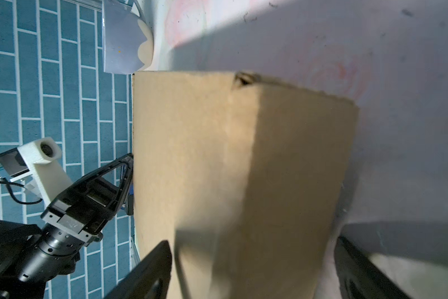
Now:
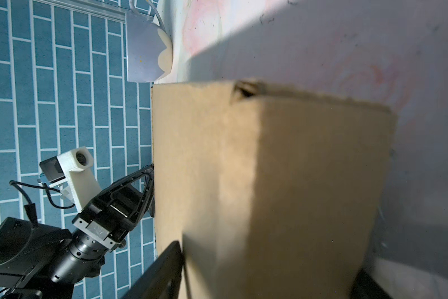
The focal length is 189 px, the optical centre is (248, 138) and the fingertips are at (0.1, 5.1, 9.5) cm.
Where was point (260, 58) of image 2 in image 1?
[243, 53]
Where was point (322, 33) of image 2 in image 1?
[298, 34]
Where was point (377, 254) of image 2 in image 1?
[339, 218]
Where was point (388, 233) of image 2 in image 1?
[347, 200]
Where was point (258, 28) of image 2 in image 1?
[242, 26]
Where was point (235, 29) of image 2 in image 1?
[219, 25]
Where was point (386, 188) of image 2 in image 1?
[349, 165]
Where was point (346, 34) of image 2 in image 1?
[317, 35]
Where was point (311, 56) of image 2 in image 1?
[289, 53]
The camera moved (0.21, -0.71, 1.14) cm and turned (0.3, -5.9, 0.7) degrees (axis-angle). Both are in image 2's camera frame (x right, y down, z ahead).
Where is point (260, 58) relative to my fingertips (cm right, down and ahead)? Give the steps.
Match in image 1: (243, 53)
Lens distortion: small
Without the rotation = (243, 53) rotated by (-0.3, 5.9, -0.7) degrees = (261, 54)
Shift in y = 54 − 58 = -4 px, too small to triangulate
Estimated depth ≈ 14.4 cm
Right of the camera ≈ 0.9 cm
Down from the camera ≈ -5.6 cm
Offset = (right, down, depth) − fingertips = (0.9, -5.6, 14.4) − (0.1, 5.1, 9.5) = (0.8, -10.7, 4.9) cm
Between the fingers? no
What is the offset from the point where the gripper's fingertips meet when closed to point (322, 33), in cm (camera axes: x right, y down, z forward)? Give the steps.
Match in image 1: (298, 34)
Lens distortion: small
Without the rotation = (298, 34) rotated by (-0.3, 5.9, -0.7) degrees = (318, 31)
Shift in x = 318 − 322 = -4 px, too small to triangulate
Estimated depth ≈ 9.9 cm
Right of the camera ≈ 3.9 cm
Down from the camera ≈ -5.1 cm
Offset = (right, down, depth) − fingertips = (3.9, -5.1, 9.9) − (0.1, 5.1, 9.5) = (3.8, -10.2, 0.4) cm
Between the fingers? no
